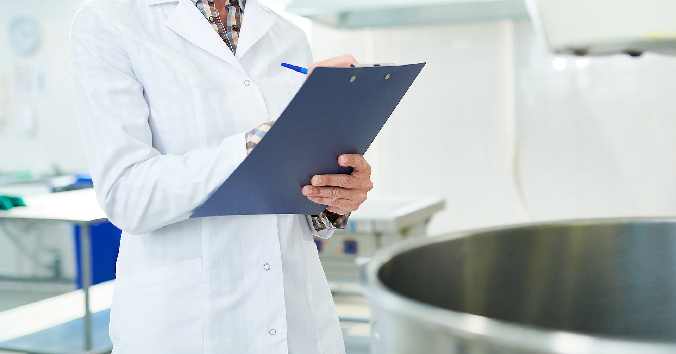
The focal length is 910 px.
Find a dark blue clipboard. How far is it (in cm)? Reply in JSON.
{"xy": [312, 140], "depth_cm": 114.3}
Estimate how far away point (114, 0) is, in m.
1.299
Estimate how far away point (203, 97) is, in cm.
129.5
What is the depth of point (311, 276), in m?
1.382
